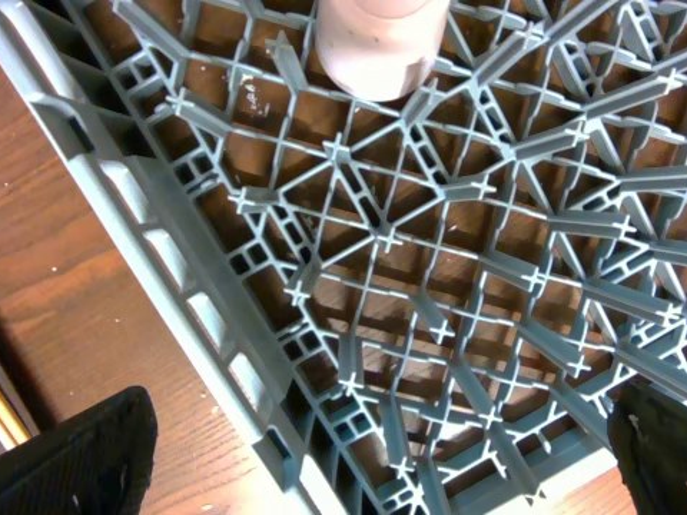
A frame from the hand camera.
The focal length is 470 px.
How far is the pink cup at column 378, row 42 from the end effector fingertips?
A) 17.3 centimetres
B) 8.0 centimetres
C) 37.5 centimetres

A

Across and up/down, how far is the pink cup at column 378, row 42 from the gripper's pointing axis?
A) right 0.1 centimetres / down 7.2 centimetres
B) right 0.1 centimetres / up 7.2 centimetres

B

